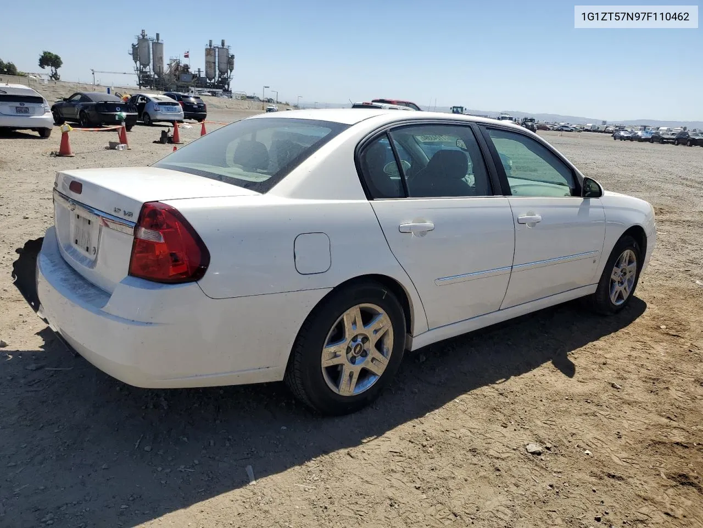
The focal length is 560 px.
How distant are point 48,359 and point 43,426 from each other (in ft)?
2.63

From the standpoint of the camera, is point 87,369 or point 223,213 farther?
point 87,369

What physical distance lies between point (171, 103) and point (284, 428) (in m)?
24.5

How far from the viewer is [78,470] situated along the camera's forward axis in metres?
2.54

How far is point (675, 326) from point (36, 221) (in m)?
6.61

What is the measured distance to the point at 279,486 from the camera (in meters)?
2.54

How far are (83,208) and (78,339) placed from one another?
695 millimetres

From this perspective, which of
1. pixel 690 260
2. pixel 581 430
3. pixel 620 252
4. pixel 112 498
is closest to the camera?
pixel 112 498

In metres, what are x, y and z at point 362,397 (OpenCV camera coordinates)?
(0.06, 0.75, 3.13)

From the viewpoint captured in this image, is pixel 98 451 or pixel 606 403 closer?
pixel 98 451

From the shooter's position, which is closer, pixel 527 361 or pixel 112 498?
pixel 112 498

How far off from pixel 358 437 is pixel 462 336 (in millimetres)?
1626

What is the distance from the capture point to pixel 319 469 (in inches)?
105

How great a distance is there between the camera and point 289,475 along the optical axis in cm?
262

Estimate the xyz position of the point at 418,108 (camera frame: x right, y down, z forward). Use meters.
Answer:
(2.99, -6.95, 25.11)

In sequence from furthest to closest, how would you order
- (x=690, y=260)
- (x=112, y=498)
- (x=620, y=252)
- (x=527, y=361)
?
(x=690, y=260), (x=620, y=252), (x=527, y=361), (x=112, y=498)

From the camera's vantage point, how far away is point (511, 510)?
2506 millimetres

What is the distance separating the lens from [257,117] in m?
3.87

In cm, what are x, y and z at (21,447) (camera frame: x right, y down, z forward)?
(-156, 87, 266)

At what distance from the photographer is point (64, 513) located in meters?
2.28

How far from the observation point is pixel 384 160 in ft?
10.6

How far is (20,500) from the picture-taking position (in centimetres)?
232

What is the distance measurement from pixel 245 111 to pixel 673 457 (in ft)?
202
